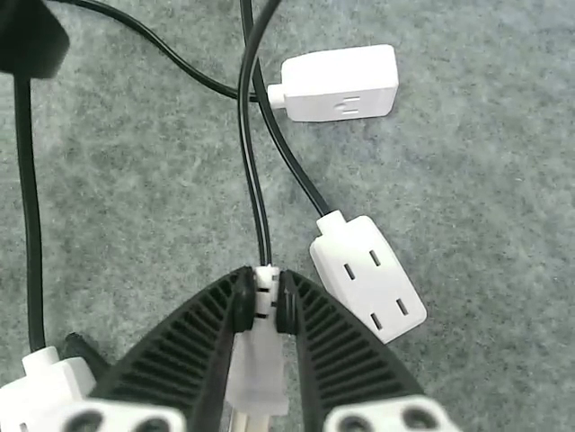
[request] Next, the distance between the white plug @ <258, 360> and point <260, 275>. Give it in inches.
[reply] 1.0 inches.
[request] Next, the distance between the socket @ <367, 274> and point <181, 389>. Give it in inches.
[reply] 4.0 inches.
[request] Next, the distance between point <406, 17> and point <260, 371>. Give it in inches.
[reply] 7.5 inches.
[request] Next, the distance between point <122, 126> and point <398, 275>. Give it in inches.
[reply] 5.6 inches.
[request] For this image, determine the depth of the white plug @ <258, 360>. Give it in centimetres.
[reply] 12.5 centimetres.
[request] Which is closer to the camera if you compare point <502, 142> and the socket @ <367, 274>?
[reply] The socket @ <367, 274>.
